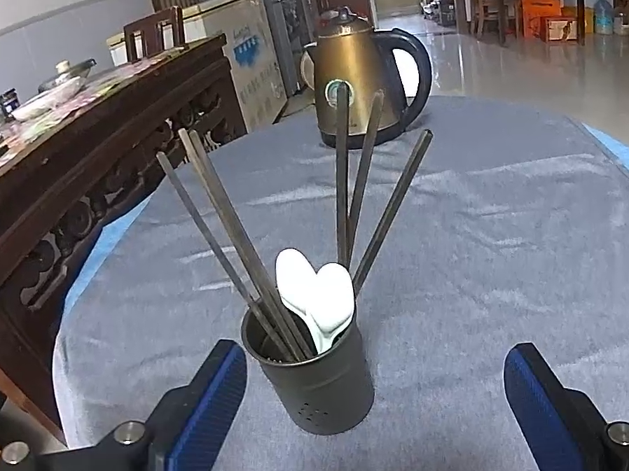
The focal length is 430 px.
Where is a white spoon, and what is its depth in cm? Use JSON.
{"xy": [330, 304], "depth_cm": 26.8}
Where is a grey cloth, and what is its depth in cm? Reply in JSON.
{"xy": [522, 234], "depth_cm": 47.3}
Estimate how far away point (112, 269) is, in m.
0.53
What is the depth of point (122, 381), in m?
0.37
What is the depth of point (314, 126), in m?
0.85
